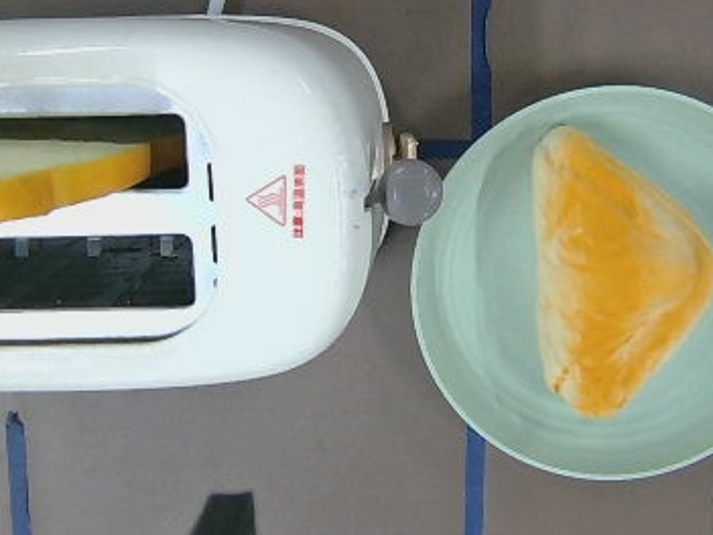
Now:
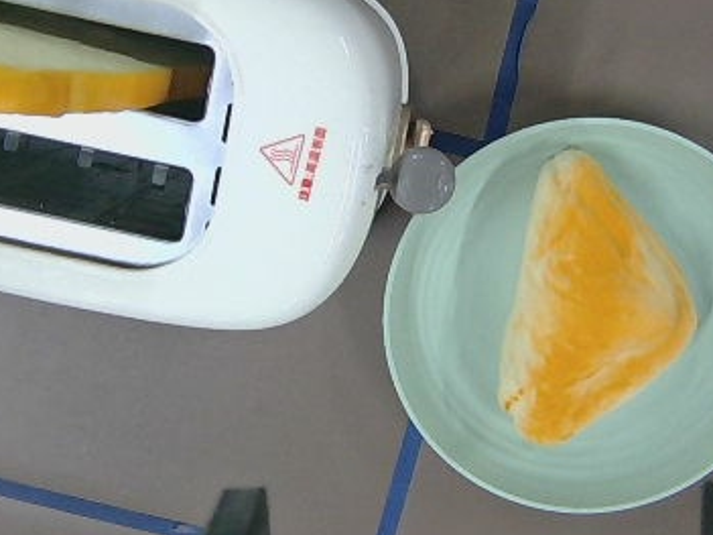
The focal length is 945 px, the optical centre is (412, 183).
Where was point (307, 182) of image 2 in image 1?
[298, 219]
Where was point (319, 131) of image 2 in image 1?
[298, 168]
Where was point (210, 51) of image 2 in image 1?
[179, 119]
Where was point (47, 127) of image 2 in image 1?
[43, 226]
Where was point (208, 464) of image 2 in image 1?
[285, 511]
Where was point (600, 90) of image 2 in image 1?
[572, 63]
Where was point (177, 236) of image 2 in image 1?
[191, 300]
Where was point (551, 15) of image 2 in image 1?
[507, 3]
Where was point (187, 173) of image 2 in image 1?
[187, 239]
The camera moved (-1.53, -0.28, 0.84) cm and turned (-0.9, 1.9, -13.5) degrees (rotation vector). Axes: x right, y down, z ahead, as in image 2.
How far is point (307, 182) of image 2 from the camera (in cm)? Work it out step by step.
Same point in image 1: (298, 219)
Lens distortion: small
Corrected for the turn = (298, 219) rotated by (0.9, -1.9, 13.5) degrees = (263, 173)
Parallax in x = 263 - 307 = -44 px
Pixels from centre = 263 - 412 = -149 px
Depth = (focal length * move right - pixels from centre * move ahead) / parallax = (945 * (-1.53) - (-149) * 0.84) / (-44) = (-1445.85 - (-125.16)) / (-44) = -1320.69 / (-44) = 30.0 cm
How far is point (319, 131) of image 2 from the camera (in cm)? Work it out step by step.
Same point in image 1: (298, 168)
Lens distortion: small
Corrected for the turn = (298, 168) rotated by (0.9, -1.9, 13.5) degrees = (275, 123)
Parallax in x = 275 - 319 = -44 px
Pixels from centre = 275 - 412 = -137 px
Depth = (focal length * move right - pixels from centre * move ahead) / parallax = (945 * (-1.53) - (-137) * 0.84) / (-44) = (-1445.85 - (-115.08)) / (-44) = -1330.77 / (-44) = 30.2 cm
